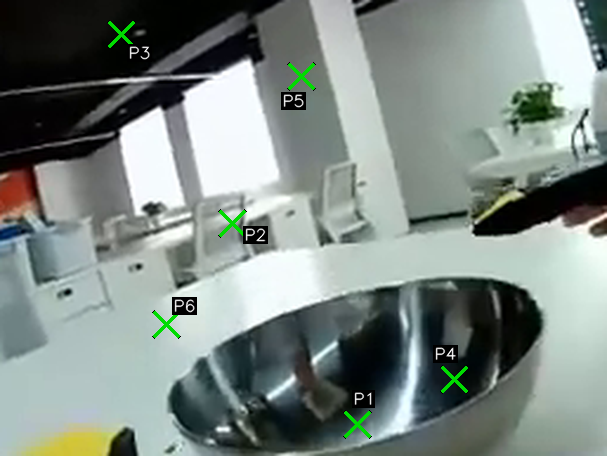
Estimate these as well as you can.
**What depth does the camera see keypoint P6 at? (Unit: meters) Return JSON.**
{"estimate_m": 0.82}

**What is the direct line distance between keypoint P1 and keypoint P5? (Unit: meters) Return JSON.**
{"estimate_m": 4.39}

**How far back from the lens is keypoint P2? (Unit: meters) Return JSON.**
{"estimate_m": 2.72}

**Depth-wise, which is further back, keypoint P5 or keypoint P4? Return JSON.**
{"estimate": "keypoint P5"}

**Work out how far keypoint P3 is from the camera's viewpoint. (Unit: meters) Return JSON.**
{"estimate_m": 4.21}

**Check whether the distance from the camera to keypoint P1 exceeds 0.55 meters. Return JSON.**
{"estimate": false}

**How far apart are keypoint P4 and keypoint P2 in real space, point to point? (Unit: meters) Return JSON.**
{"estimate_m": 2.49}

